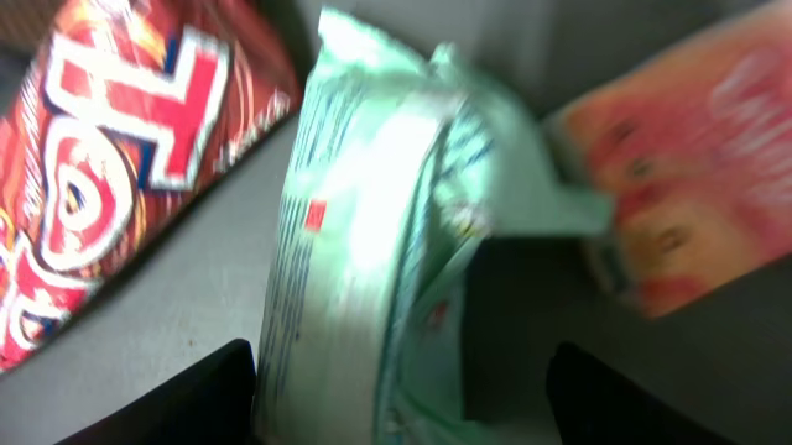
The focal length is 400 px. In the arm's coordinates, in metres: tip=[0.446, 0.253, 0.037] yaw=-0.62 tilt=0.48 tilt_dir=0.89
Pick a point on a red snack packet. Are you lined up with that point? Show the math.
Red snack packet: pixel (161, 85)
Going straight down, the gripper lands at: (395, 365)
Offset right in the image ≈ -0.049 m
Offset up in the image ≈ 0.061 m
Image right, in the arm's axes = (cos(yaw), sin(yaw)) = (cos(-0.62), sin(-0.62)) = (0.814, -0.581)
Image up, in the arm's axes = (-sin(yaw), cos(yaw)) = (0.581, 0.814)
Move = offset right × image right + offset up × image up = -0.049 × (0.814, -0.581) + 0.061 × (0.581, 0.814) = (-0.004, 0.078) m
Target = tip + move = (0.446, 0.253) + (-0.004, 0.078) = (0.442, 0.331) m
Distance to move = √((-0.004)² + 0.078²) = 0.078 m
Lined up (within 0.02 m)? 0.078 ≥ 0.02, so no
